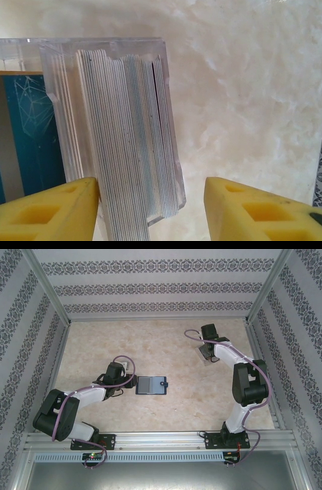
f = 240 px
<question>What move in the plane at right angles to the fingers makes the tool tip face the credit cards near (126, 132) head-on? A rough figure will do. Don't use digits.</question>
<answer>left by one centimetre and up by two centimetres</answer>
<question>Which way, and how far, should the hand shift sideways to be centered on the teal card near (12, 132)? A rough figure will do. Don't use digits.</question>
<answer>left by five centimetres</answer>
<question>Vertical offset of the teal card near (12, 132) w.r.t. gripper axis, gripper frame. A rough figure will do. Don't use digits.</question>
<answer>up by three centimetres</answer>
